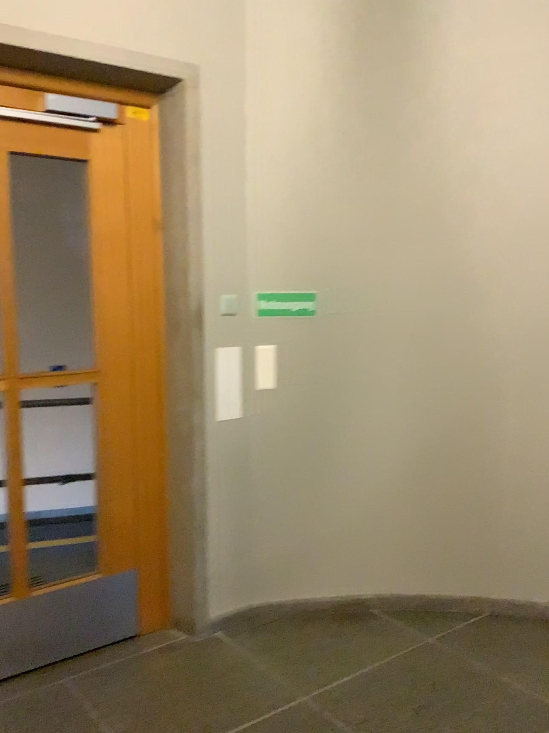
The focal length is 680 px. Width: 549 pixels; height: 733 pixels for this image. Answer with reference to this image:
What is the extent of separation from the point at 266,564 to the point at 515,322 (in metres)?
1.63

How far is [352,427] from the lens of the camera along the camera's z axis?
3.24 m

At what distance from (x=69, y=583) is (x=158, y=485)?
1.82ft

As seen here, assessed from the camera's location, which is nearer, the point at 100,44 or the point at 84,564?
the point at 100,44

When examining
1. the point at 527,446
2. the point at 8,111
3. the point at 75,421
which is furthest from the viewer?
the point at 75,421

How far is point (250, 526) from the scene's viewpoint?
10.5ft

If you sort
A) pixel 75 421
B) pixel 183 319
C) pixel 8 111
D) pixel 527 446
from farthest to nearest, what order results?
pixel 75 421, pixel 527 446, pixel 183 319, pixel 8 111

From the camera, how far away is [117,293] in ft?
9.38

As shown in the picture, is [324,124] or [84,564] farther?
[84,564]

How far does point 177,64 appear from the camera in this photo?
2.73 meters

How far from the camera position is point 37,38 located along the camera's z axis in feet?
7.87

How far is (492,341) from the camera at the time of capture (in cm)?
318

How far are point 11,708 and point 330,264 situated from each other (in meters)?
2.23

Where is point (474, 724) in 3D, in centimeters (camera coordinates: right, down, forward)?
(71, 128, 243)

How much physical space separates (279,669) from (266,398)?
1.16 m

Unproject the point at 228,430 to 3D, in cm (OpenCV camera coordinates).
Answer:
(-21, 29, 310)

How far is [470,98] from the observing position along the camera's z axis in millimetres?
3065

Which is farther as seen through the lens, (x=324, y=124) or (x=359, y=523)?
(x=359, y=523)

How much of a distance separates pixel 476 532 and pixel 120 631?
1731 millimetres

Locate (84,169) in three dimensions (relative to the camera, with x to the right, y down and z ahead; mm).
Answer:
(-777, -808, 2776)

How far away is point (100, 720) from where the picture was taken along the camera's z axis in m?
2.44

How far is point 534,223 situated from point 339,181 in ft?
2.95

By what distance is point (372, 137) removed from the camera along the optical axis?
3.09 m
